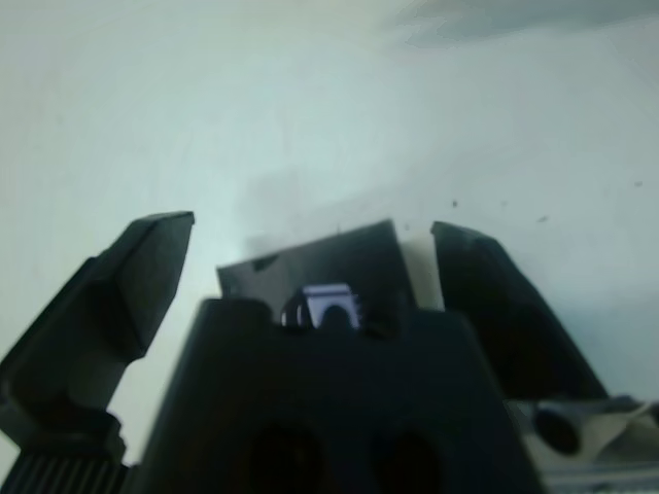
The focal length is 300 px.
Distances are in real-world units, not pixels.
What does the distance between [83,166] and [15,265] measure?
0.250 feet

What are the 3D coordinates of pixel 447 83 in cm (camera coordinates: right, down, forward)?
(6.2, -7.7, 14.1)

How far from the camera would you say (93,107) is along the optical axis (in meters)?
0.20

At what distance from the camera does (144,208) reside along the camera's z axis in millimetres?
172

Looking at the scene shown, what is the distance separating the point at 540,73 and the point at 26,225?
298 mm

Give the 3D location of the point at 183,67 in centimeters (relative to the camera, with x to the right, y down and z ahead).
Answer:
(-7.8, -10.9, 18.1)

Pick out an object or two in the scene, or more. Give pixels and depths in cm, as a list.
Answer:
- black lid (318, 261): 11.0 cm

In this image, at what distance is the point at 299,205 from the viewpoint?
0.484ft

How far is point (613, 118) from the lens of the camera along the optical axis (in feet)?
0.40

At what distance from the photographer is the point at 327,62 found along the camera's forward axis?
158 millimetres

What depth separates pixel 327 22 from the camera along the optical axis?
16.2cm

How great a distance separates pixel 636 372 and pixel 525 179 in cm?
8.2

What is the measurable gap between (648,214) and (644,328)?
0.143 feet

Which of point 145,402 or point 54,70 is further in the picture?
point 54,70

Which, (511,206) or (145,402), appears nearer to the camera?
(511,206)

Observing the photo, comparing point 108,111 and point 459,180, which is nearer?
point 459,180

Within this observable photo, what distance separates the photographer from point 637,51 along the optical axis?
0.408ft

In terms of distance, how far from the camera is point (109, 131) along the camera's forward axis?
18.8 cm
